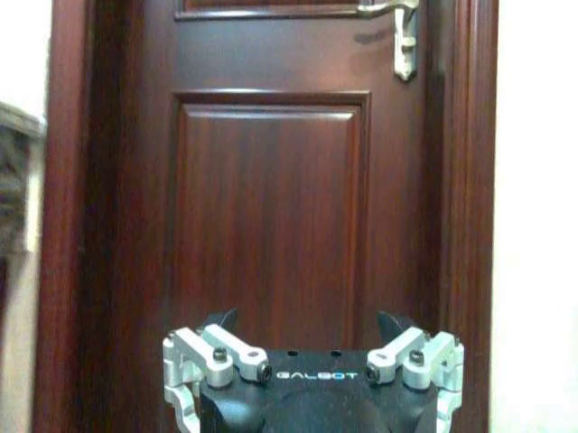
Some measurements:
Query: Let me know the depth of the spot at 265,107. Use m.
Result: 0.649 meters
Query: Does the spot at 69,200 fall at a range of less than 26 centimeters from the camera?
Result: no
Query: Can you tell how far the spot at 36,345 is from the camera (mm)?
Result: 551 millimeters
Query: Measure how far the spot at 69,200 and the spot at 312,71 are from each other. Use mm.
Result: 525 millimeters
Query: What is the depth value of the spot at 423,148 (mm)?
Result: 598 millimeters
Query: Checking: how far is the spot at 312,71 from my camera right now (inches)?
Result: 25.2 inches
